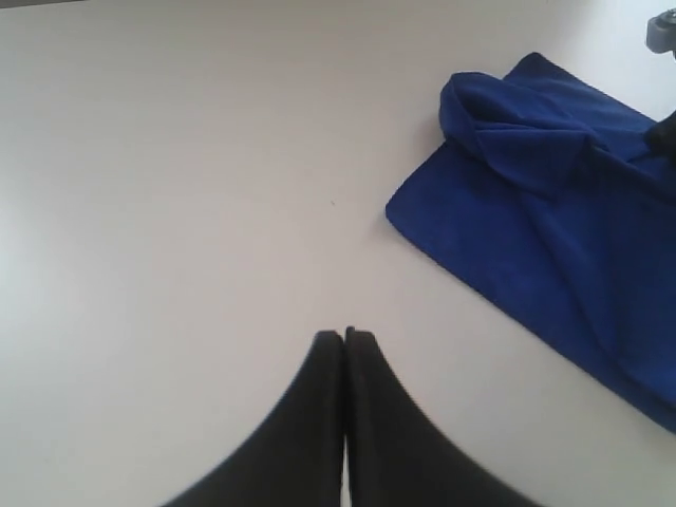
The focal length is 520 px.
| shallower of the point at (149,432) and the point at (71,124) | point at (149,432) |
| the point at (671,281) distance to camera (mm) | 411 |
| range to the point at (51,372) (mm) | 360 |
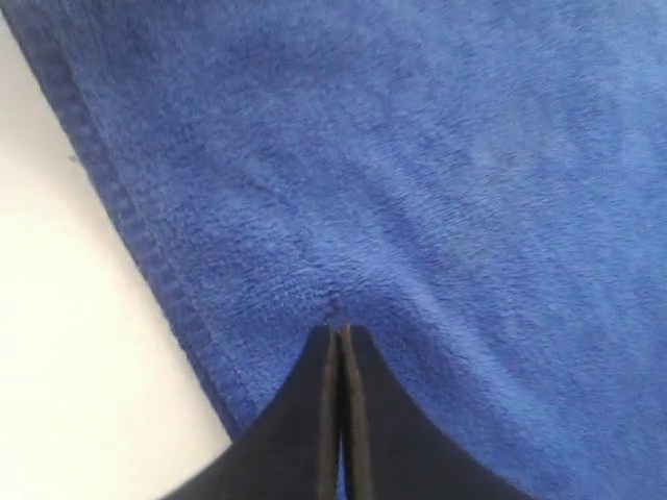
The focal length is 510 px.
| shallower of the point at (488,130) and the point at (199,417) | point at (199,417) |
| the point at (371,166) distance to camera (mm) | 160 |
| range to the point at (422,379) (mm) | 156 |
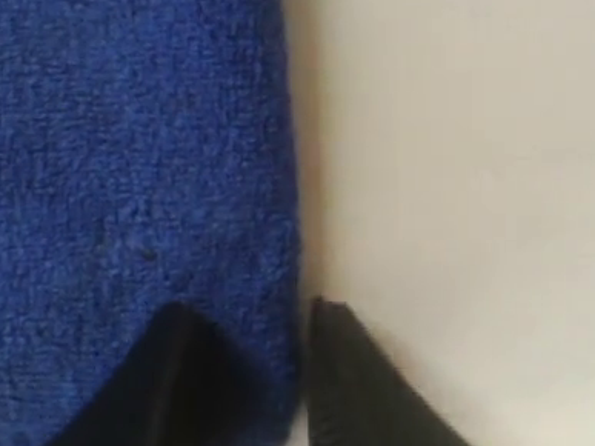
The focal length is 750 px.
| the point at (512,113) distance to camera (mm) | 122 |
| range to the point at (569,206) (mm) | 123 |
